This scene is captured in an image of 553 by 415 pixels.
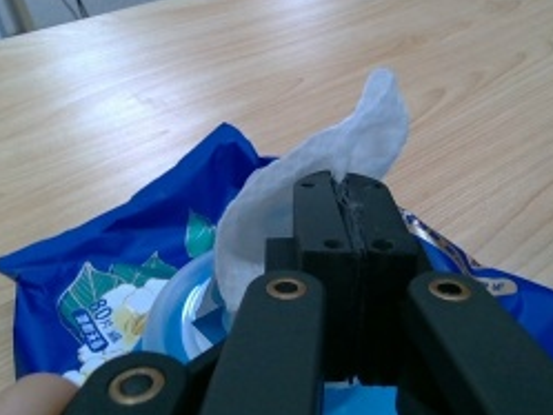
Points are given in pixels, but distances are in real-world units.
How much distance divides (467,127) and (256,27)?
18.9 cm

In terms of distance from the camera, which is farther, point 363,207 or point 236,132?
point 236,132

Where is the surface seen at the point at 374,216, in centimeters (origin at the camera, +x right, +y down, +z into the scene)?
(1.9, 0.2, 9.5)

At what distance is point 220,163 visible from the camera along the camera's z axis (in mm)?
207

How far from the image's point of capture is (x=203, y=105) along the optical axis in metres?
0.300

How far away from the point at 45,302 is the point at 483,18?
1.220ft

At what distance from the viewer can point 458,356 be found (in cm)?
6.0

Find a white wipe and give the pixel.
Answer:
[340,158]

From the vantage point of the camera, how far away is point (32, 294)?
0.179 m

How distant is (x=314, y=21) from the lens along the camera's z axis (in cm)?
38.6

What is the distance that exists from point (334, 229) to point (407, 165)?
0.178 m

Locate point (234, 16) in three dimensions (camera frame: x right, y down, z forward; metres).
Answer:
(-0.034, -0.156, 0.394)

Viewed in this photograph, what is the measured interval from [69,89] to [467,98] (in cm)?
25.6

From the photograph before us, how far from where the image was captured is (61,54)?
354 millimetres

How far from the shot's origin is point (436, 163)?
25.5 cm

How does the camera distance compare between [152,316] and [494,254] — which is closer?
[152,316]

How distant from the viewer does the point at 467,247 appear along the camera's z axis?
0.213 metres

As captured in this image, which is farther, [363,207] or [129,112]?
[129,112]
